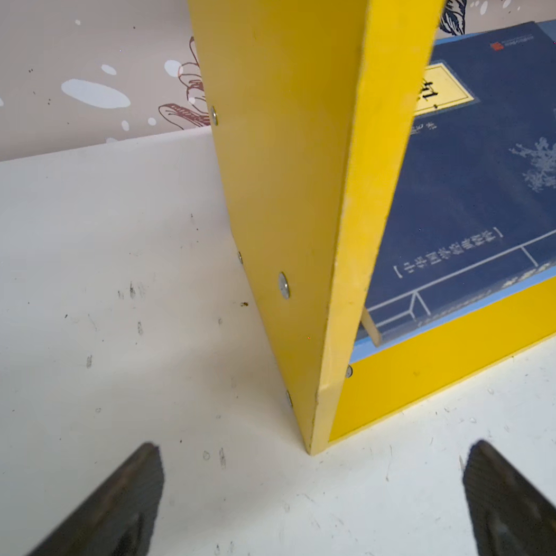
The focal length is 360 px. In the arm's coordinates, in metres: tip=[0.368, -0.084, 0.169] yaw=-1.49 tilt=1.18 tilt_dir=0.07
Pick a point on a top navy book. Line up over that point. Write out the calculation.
Top navy book: pixel (534, 172)
Spot straight below the gripper: (303, 531)
Offset right in the picture ~ 0.101 m
Offset up in the picture ~ 0.106 m
Picture right, in the arm's axes = (cos(yaw), sin(yaw)) = (cos(-1.49), sin(-1.49)) = (0.081, -0.997)
Picture up, in the arm's axes = (-sin(yaw), cos(yaw)) = (0.997, 0.081)
Move = offset right * picture right + offset up * picture up = 0.101 * (0.081, -0.997) + 0.106 * (0.997, 0.081) = (0.114, -0.092) m
Goal = tip + move = (0.368, -0.084) + (0.114, -0.092) = (0.482, -0.176) m
Distance to move = sqrt(0.114**2 + (-0.092)**2) = 0.146 m
Lined up before the move (within 0.02 m)? 0.146 >= 0.02, so no
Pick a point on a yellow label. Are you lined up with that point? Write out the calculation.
Yellow label: pixel (443, 93)
Spot straight below the gripper: (303, 531)
Offset right in the picture ~ 0.069 m
Offset up in the picture ~ 0.156 m
Picture right, in the arm's axes = (cos(yaw), sin(yaw)) = (cos(-1.49), sin(-1.49)) = (0.081, -0.997)
Picture up, in the arm's axes = (-sin(yaw), cos(yaw)) = (0.997, 0.081)
Move = offset right * picture right + offset up * picture up = 0.069 * (0.081, -0.997) + 0.156 * (0.997, 0.081) = (0.161, -0.056) m
Goal = tip + move = (0.368, -0.084) + (0.161, -0.056) = (0.529, -0.140) m
Distance to move = sqrt(0.161**2 + (-0.056)**2) = 0.170 m
Lined up (within 0.02 m)? 0.170 >= 0.02, so no
